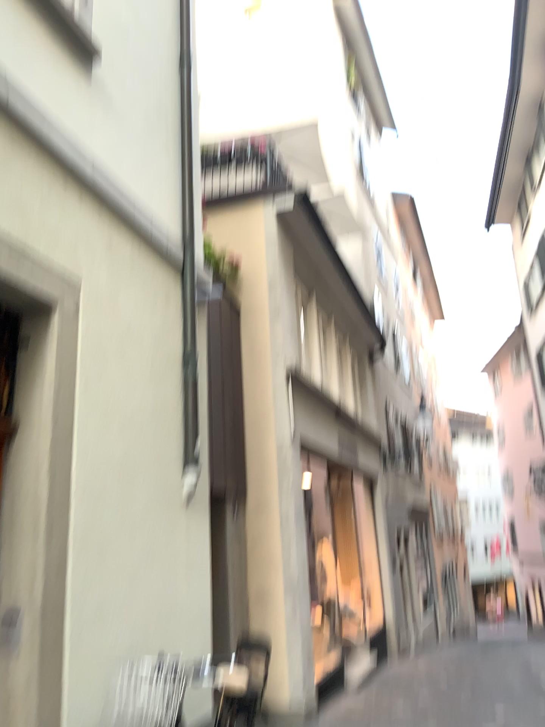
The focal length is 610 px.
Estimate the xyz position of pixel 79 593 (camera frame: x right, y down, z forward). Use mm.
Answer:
(-953, 1139, 2986)

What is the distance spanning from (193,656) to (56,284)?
2608 millimetres

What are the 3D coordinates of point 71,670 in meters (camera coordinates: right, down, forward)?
(-0.94, 1.43, 2.82)

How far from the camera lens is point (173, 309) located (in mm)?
4641

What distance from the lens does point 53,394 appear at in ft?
10.1

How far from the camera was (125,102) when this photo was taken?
167 inches

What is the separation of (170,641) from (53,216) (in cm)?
264

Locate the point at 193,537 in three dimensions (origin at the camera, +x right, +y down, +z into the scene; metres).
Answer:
(-0.58, 1.25, 4.36)

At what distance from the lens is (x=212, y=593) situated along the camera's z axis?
14.5 ft

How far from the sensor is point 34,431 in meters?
3.01

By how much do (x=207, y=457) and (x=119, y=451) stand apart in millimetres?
1221

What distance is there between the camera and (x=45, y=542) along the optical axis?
2.86 metres

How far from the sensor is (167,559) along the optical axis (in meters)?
3.92

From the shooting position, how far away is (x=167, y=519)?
4.01 metres

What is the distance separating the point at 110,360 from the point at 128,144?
1.63 m

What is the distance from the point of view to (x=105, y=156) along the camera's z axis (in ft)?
12.7

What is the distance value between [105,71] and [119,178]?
28.5 inches
